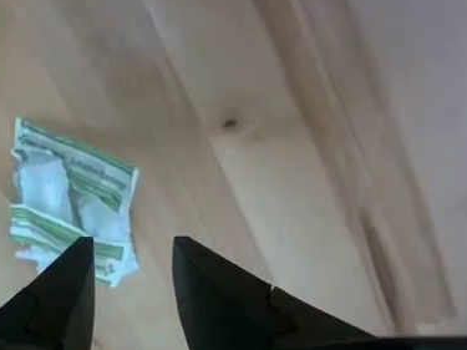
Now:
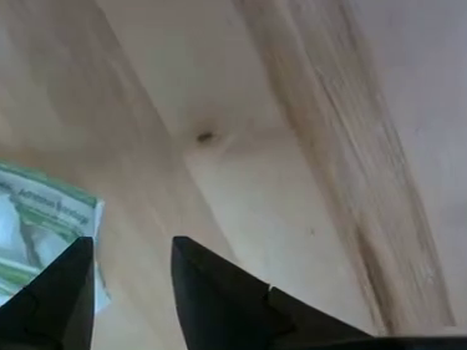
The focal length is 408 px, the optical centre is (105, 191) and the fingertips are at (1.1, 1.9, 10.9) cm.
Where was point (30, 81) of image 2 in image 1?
[87, 70]
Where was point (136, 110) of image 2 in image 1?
[172, 99]
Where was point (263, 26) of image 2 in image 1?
[281, 32]
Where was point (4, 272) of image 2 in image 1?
[52, 228]
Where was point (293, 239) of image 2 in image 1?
[304, 220]
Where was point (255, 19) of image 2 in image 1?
[275, 24]
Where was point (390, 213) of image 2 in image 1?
[392, 201]
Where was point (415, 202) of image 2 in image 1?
[416, 193]
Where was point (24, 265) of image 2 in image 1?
[68, 224]
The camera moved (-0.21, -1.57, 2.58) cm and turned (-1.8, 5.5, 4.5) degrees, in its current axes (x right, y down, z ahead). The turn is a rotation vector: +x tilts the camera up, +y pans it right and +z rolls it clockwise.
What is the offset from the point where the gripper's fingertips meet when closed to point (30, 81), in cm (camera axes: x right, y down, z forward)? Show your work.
Same point in image 1: (87, 70)
Lens distortion: small
Without the rotation = (87, 70) rotated by (1.8, -5.5, -4.5) degrees = (37, 58)
Shift in y = 58 - 81 = -23 px
Pixels from centre = 58 - 191 = -133 px
Depth = (focal length · move down - pixels from centre · move ahead) / shift = (408 · (-1.57) - (-133) · 2.58) / (-23) = (-640.56 - (-343.14)) / (-23) = -297.42 / (-23) = 12.9 cm
Right of the camera = (x - centre x) · depth / focal length = (30 - 105) · 12.9 / 408 = -2.4 cm
Down from the camera = (y - centre y) · depth / focal length = (81 - 191) · 12.9 / 408 = -3.5 cm
Offset = (right, down, depth) - fingertips = (-2.4, -3.5, 12.9) - (1.1, 1.9, 10.9) = (-3.5, -5.4, 2.0) cm
Would closing now pinch that exact spot? no
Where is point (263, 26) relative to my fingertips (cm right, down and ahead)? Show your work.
Same point in image 1: (281, 32)
Lens distortion: small
Without the rotation = (281, 32) rotated by (1.8, -5.5, -4.5) degrees = (225, 11)
Shift in x = 225 - 263 = -38 px
Pixels from centre = 225 - 105 = 120 px
Depth = (focal length · move right - pixels from centre · move ahead) / shift = (408 · (-0.21) - 120 · 2.58) / (-38) = (-85.68 - 309.6) / (-38) = -395.28 / (-38) = 10.4 cm
Right of the camera = (x - centre x) · depth / focal length = (263 - 105) · 10.4 / 408 = 4.0 cm
Down from the camera = (y - centre y) · depth / focal length = (26 - 191) · 10.4 / 408 = -4.2 cm
Offset = (right, down, depth) - fingertips = (4.0, -4.2, 10.4) - (1.1, 1.9, 10.9) = (2.9, -6.1, -0.5) cm
Would closing now pinch that exact spot? no
